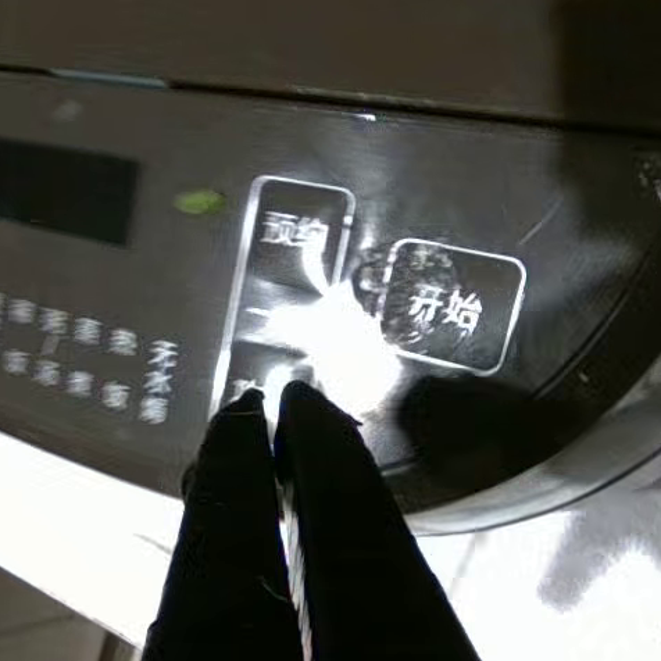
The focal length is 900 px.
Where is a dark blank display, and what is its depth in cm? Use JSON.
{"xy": [57, 189], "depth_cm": 17.6}
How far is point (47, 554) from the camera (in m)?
0.448
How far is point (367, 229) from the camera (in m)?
0.141
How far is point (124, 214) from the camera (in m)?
0.168
